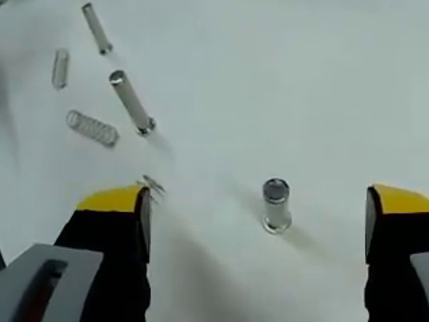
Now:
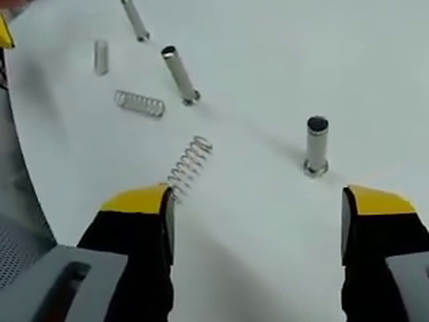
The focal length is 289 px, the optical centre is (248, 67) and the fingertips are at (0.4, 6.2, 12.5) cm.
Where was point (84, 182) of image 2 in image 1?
[37, 204]
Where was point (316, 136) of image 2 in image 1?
[275, 204]
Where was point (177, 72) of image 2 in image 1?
[128, 100]
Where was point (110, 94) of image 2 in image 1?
[64, 113]
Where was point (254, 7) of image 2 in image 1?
[229, 22]
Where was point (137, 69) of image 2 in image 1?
[96, 86]
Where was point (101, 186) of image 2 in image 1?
[49, 215]
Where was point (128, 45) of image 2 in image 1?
[89, 57]
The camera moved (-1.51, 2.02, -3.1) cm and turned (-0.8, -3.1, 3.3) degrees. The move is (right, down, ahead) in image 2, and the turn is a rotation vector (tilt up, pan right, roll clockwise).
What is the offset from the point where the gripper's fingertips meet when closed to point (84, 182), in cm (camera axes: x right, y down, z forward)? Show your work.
Same point in image 1: (37, 204)
Lens distortion: too large to triangulate
Estimated depth ≈ 19.9 cm
Right of the camera ≈ -13.7 cm
Down from the camera ≈ 9.7 cm
Offset = (right, down, depth) - fingertips = (-13.7, 9.7, 19.9) - (0.4, 6.2, 12.5) = (-14.1, 3.5, 7.4) cm
Is that point where the fingertips would close? no
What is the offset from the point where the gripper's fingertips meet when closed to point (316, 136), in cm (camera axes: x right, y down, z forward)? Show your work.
Same point in image 1: (275, 204)
Lens distortion: too large to triangulate
Estimated depth ≈ 14.5 cm
Right of the camera ≈ 3.6 cm
Down from the camera ≈ 3.6 cm
Offset = (right, down, depth) - fingertips = (3.6, 3.6, 14.5) - (0.4, 6.2, 12.5) = (3.2, -2.6, 2.0) cm
Is that point where the fingertips would close? no
